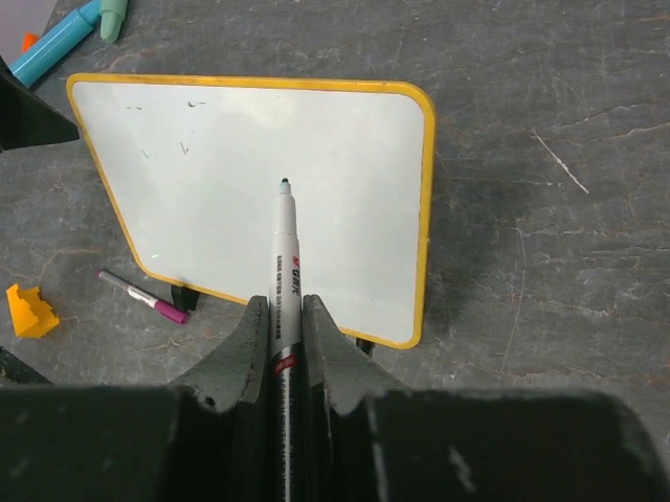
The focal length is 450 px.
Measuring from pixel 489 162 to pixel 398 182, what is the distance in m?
0.15

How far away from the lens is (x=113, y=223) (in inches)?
20.63

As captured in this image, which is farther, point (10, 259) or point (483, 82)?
point (10, 259)

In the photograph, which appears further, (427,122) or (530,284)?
(530,284)

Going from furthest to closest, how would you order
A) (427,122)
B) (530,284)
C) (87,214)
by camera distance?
(87,214)
(530,284)
(427,122)

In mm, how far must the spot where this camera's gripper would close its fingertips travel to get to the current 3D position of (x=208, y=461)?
99

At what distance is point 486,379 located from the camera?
367 millimetres

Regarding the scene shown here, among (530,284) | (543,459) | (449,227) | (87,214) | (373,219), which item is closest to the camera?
(543,459)

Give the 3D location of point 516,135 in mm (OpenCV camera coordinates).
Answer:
(153, -99, 400)

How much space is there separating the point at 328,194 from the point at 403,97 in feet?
0.28

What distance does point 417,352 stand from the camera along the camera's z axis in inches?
15.25

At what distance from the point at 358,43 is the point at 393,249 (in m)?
0.26

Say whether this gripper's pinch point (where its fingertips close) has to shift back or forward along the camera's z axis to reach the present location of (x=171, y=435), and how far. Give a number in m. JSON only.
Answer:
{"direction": "back", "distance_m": 0.112}

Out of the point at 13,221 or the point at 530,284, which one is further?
the point at 13,221

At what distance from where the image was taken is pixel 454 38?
43.6cm

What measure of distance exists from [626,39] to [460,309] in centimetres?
25.8

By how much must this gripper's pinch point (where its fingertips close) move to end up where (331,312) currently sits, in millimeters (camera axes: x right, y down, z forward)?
(11, 34, 233)

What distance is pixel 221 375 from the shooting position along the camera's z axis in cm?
8.1

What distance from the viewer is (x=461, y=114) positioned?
0.42 metres

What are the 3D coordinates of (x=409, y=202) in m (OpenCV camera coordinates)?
(0.047, -0.031, 0.294)

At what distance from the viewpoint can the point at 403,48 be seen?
450mm

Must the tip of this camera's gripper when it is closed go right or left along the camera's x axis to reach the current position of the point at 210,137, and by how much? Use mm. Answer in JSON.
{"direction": "left", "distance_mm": 75}

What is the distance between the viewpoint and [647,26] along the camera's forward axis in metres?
0.39

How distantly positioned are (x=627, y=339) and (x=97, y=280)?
1.712 ft

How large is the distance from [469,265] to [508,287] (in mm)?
34

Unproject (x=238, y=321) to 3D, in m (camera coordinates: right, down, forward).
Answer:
(-0.097, 0.071, 0.445)

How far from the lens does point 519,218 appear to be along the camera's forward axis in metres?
0.39
